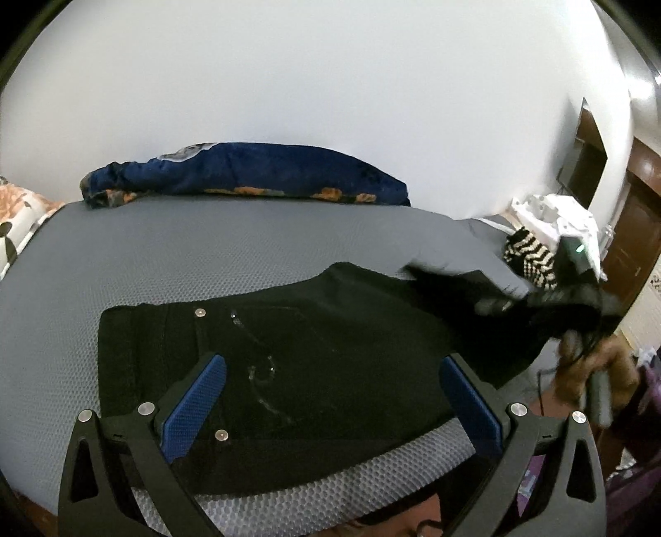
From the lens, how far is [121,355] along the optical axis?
0.469 ft

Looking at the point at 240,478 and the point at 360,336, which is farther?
the point at 360,336

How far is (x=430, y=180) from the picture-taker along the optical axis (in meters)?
0.73

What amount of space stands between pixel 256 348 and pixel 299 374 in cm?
4.3

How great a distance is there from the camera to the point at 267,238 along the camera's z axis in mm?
396

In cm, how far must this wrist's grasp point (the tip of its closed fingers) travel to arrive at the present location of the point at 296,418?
9.2

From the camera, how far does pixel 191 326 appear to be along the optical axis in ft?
0.63

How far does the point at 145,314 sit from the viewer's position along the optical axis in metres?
0.18

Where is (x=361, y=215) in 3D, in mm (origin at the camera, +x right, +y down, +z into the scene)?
(70, -145, 565)

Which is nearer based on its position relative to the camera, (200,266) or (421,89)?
(200,266)

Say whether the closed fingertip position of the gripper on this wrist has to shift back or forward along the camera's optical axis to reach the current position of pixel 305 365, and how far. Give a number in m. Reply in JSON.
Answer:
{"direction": "forward", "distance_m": 0.086}

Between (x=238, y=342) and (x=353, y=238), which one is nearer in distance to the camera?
(x=238, y=342)

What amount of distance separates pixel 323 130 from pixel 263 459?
64.2 centimetres

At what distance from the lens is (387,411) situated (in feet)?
0.66

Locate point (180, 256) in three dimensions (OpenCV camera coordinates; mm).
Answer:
(-211, -32, 311)

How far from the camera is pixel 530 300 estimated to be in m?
0.21

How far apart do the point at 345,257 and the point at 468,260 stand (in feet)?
1.08

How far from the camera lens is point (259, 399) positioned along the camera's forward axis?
0.18m

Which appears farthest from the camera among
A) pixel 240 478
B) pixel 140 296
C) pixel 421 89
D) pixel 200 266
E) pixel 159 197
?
pixel 421 89

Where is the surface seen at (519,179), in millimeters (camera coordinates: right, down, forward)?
(851, -452, 850)

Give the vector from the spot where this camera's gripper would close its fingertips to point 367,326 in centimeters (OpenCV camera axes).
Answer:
(4.0, 1.7, 14.2)

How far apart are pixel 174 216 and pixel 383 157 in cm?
54.8

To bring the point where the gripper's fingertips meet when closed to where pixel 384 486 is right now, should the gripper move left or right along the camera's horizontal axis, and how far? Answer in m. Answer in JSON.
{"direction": "right", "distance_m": 0.042}

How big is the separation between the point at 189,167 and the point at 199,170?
0.02 metres

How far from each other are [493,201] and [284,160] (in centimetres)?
89.2

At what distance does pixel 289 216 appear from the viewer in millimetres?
477

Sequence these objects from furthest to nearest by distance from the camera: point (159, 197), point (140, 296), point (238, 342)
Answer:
point (159, 197) → point (140, 296) → point (238, 342)
